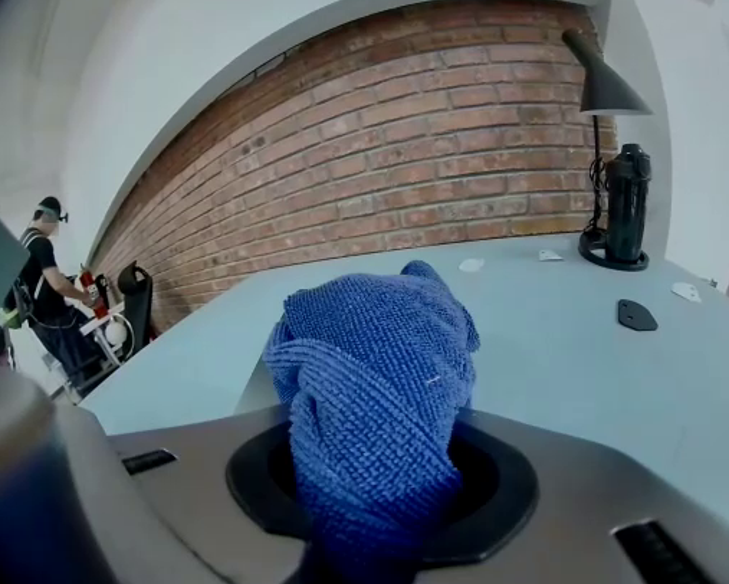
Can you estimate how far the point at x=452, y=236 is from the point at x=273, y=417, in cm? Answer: About 60.3 cm.
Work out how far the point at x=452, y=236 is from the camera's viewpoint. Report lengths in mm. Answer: About 568 mm.
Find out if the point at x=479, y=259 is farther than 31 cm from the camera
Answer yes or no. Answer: Yes.
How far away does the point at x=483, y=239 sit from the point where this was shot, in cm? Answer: About 54.0 cm.
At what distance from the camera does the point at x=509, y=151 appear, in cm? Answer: About 41.7 cm.
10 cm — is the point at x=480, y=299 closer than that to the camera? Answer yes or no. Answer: No.
